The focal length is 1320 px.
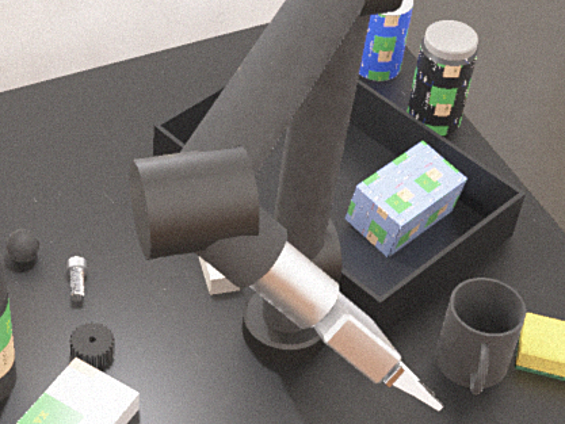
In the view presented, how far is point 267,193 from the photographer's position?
167.3 cm

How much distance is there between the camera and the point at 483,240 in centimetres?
159.3

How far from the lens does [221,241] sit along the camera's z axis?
0.963 metres

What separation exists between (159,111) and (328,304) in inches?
32.06

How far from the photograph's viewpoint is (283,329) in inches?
58.06

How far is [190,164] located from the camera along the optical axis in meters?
0.954

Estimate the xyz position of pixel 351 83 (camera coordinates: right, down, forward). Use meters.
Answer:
(0.062, -0.116, 1.203)

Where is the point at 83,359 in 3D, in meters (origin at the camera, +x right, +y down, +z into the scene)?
(-0.222, 0.165, 1.457)

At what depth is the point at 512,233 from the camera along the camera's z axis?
1657 millimetres

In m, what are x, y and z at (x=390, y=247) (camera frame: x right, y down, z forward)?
(0.130, 0.042, 1.597)

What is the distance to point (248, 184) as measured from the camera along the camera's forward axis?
952mm

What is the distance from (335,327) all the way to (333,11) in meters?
0.261

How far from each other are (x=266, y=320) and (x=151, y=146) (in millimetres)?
349

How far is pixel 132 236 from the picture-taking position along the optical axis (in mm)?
1606

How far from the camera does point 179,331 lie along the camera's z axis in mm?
1511
